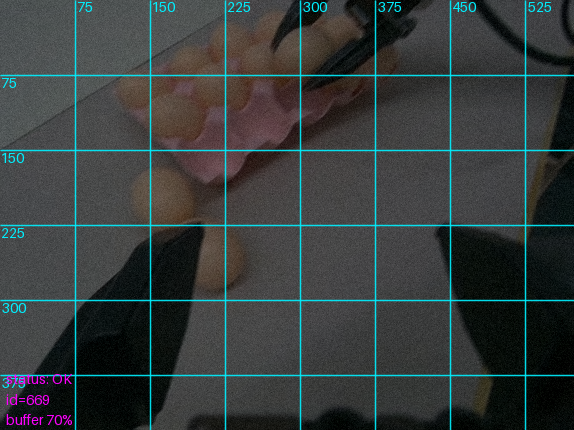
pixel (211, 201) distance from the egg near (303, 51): 12.9 centimeters.
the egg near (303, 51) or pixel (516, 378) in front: Pixel (516, 378).
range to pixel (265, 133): 27.8 centimeters.
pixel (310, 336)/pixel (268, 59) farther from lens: Pixel (268, 59).
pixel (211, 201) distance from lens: 25.9 centimeters.
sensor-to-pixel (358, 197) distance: 25.7 centimeters.
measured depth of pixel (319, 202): 25.5 centimeters.
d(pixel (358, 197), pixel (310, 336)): 10.9 centimeters.
